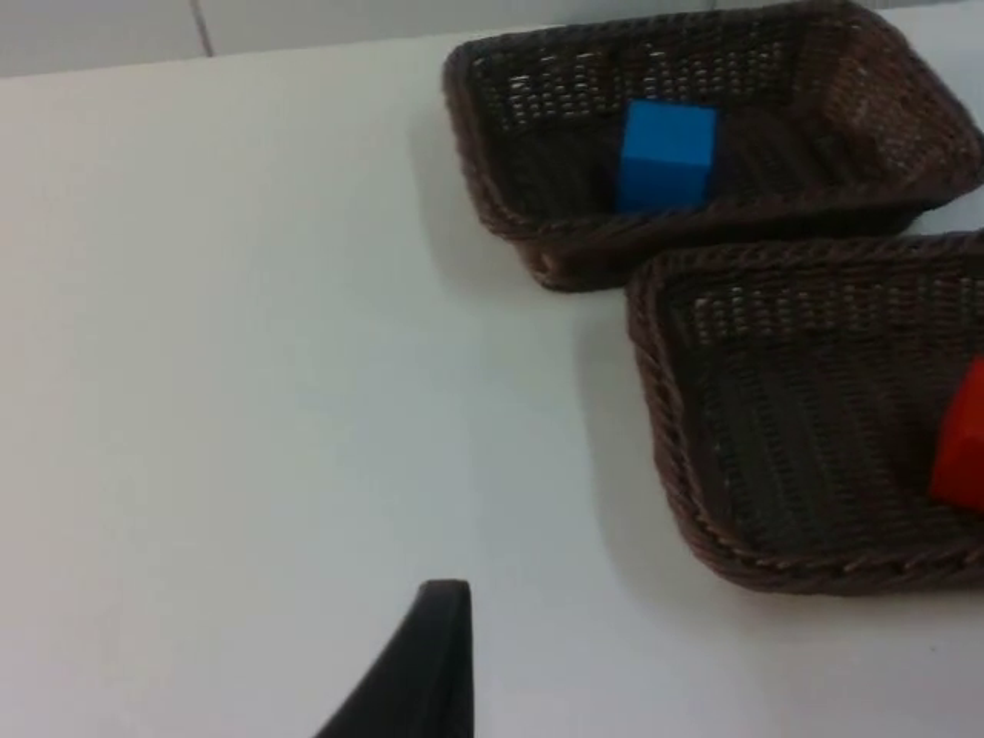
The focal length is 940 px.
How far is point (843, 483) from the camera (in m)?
0.45
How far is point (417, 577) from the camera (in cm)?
43.5
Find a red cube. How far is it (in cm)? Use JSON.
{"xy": [958, 472], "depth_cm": 42.7}
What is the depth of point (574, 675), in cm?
40.5
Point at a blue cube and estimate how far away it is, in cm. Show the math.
Pixel: (668, 146)
Opposite edges: (621, 154), (711, 164)
Size in pixels = √((711 - 621)² + (164 - 154)²) = 91 px
Actual size ≈ 5.0 cm
Distance from the camera = focal length × actual size / size in pixels = 940 × 5.0 / 91 = 51.6 cm
